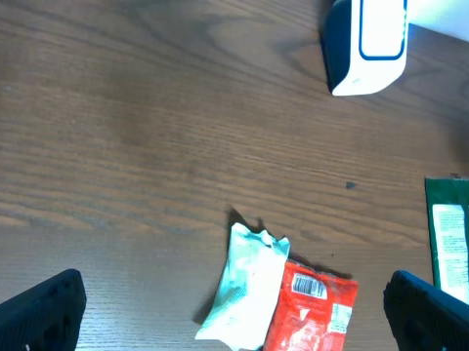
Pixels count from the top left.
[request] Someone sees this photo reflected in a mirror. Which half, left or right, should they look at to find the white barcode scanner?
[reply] left
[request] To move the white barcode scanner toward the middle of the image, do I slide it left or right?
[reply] left
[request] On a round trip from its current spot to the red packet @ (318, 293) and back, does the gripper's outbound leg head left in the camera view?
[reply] no
